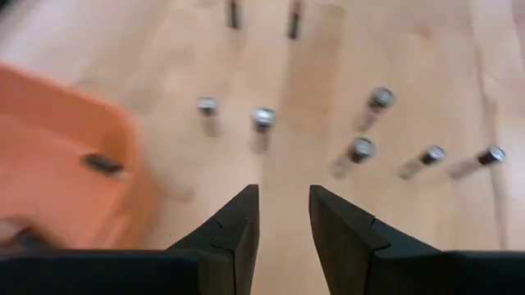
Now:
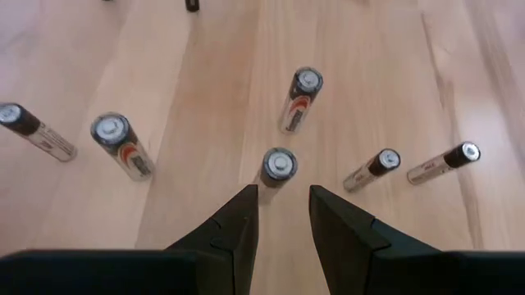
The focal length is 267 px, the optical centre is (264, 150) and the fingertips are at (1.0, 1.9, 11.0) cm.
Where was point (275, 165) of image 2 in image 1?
[359, 147]
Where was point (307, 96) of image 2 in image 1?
[381, 107]
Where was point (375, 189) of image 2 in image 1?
[423, 177]
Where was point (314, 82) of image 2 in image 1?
[388, 98]
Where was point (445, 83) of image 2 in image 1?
[489, 104]
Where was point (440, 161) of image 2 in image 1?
[475, 159]
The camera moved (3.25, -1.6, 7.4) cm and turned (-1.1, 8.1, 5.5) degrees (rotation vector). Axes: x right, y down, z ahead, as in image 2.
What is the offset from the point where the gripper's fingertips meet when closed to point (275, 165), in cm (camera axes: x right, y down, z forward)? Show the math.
Same point in image 1: (359, 147)
Lens distortion: small
With the camera's turn undone = (359, 147) rotated by (1.1, -8.1, -5.5) degrees = (317, 135)
Shift in x = 317 − 275 = 42 px
Pixels from centre = 317 − 264 = 53 px
Depth = (focal length × move right − pixels from centre × move ahead) ÷ shift = (267 × 3.25 − 53 × 7.4) ÷ 42 = (867.75 − 392.2) ÷ 42 = 475.55 ÷ 42 = 11.3 cm
Right of the camera = (x − centre x) × depth ÷ focal length = (275 − 264) × 11.3 ÷ 267 = 0.5 cm
Down from the camera = (y − centre y) × depth ÷ focal length = (165 − 150) × 11.3 ÷ 267 = 0.6 cm
Offset = (right, down, depth) − fingertips = (0.5, 0.6, 11.3) − (1.0, 1.9, 11.0) = (-0.5, -1.3, 0.3) cm
Would the fingertips close on that exact spot? maybe
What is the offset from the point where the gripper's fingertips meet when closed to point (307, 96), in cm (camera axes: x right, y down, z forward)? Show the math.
Same point in image 1: (381, 107)
Lens distortion: small
With the camera's turn undone = (381, 107) rotated by (1.1, -8.1, -5.5) degrees = (334, 95)
Shift in x = 334 − 307 = 27 px
Pixels from centre = 334 − 264 = 70 px
Depth = (focal length × move right − pixels from centre × move ahead) ÷ shift = (267 × 3.25 − 70 × 7.4) ÷ 27 = (867.75 − 518) ÷ 27 = 349.75 ÷ 27 = 13.0 cm
Right of the camera = (x − centre x) × depth ÷ focal length = (307 − 264) × 13.0 ÷ 267 = 2.1 cm
Down from the camera = (y − centre y) × depth ÷ focal length = (96 − 150) × 13.0 ÷ 267 = -2.6 cm
Offset = (right, down, depth) − fingertips = (2.1, -2.6, 13.0) − (1.0, 1.9, 11.0) = (1.1, -4.5, 2.0) cm
Would the fingertips close on that exact spot? no
